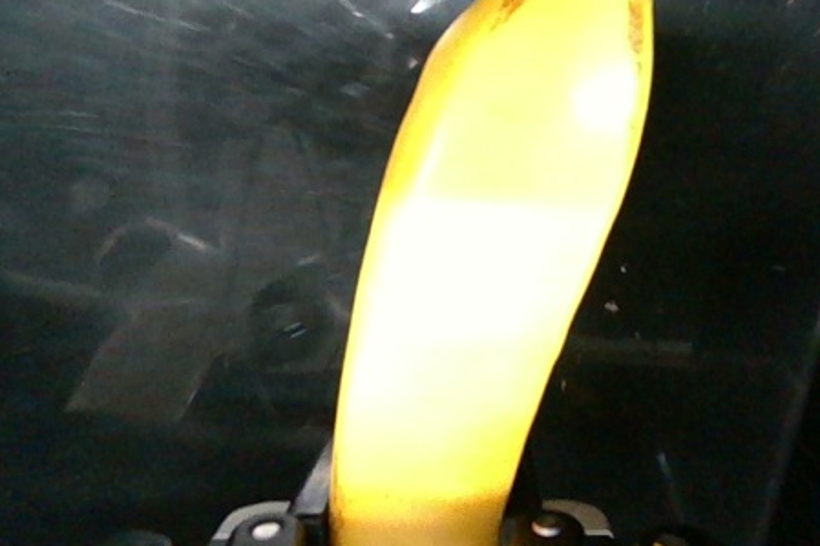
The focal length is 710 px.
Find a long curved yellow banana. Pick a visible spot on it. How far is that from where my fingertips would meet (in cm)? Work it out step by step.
Where the fingertips would meet: at (426, 472), depth ≈ 16.4 cm
Long curved yellow banana: at (494, 289), depth ≈ 10.5 cm
Ahead = object depth - fingertip depth = 10.5 - 16.4 = -5.9 cm
Right of the fingertips ≈ 1.4 cm
Down from the fingertips ≈ -5.0 cm
Straight-line distance = sqrt(ahead^2 + right^2 + down^2) = sqrt((-5.9)^2 + 1.4^2 + (-5.0)^2) = 7.9 cm
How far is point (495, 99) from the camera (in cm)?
9.7
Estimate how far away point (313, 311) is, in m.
0.196
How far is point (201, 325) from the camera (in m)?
0.198
